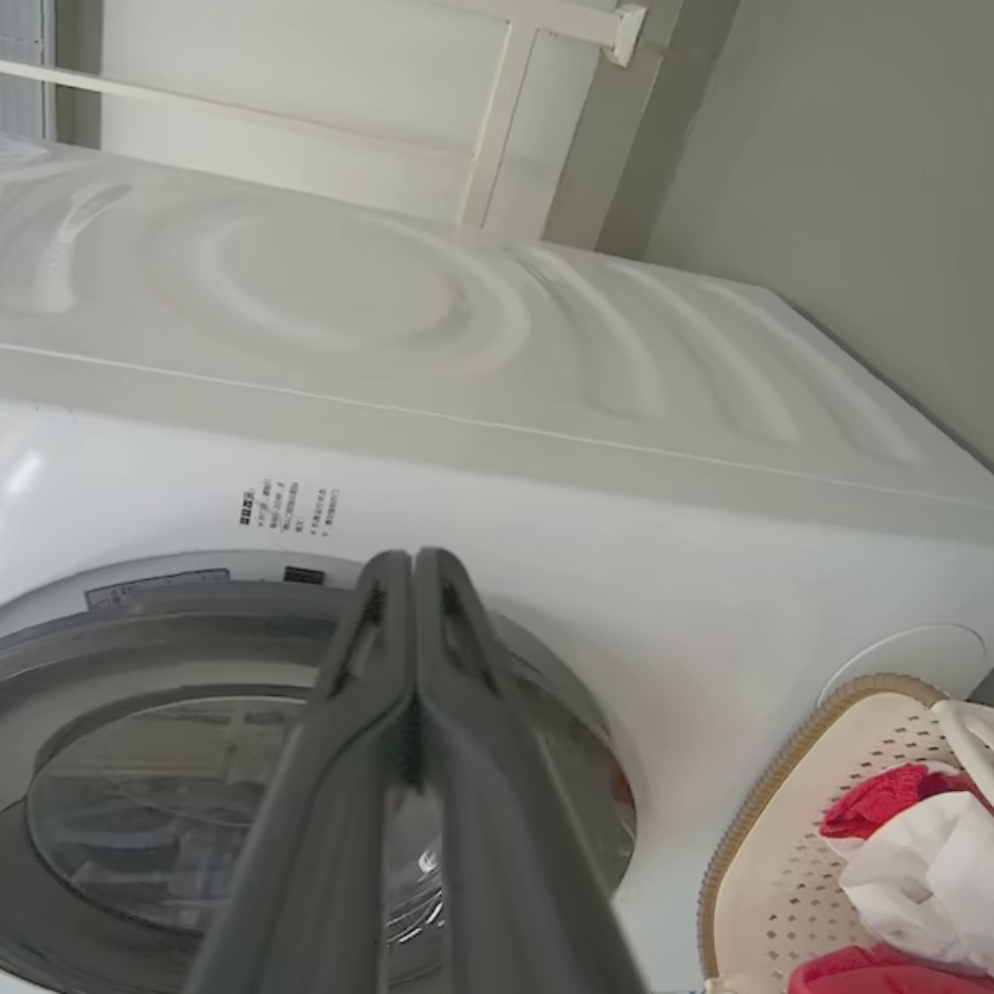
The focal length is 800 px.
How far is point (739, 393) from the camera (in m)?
0.52
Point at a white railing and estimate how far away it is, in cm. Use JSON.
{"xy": [523, 5], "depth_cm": 106.3}
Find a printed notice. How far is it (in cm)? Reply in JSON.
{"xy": [291, 507], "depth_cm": 42.0}
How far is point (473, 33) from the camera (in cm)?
112.7
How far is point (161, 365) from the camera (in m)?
0.42
